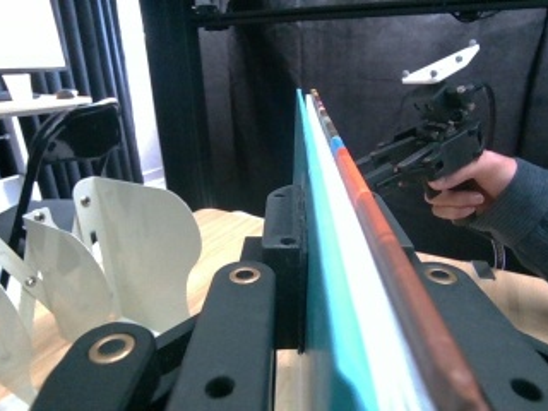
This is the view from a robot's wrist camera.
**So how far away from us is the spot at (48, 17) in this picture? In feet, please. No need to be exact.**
5 feet

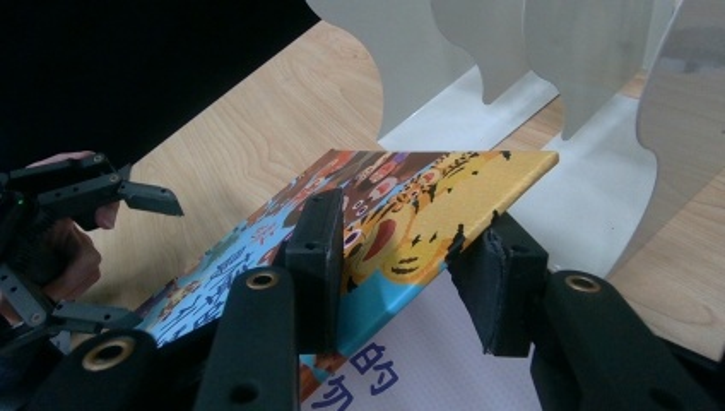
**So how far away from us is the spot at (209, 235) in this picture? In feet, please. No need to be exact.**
1 foot

